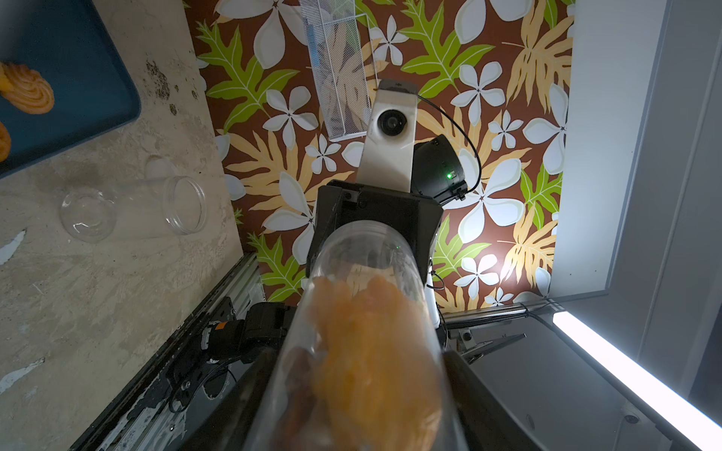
Q1. How much more distant from the viewpoint is the surface at (168,28) than the surface at (75,407) in m?
A1. 0.218 m

Q2. checking depth order, the surface at (302,309) or the surface at (602,363) nearer the camera?
A2. the surface at (302,309)

Q3. Which is further into the scene, the surface at (355,121) or the surface at (92,214)?
A3. the surface at (355,121)

Q4. Give an estimate of the distance between the surface at (168,28) and the surface at (355,121). [m]
A4. 0.412 m

Q5. What's the range from the camera to the surface at (570,89) in m?
A5. 0.686 m

Q6. Estimate the real-world distance between the surface at (302,309) and the surface at (570,89). [m]
A6. 0.920 m

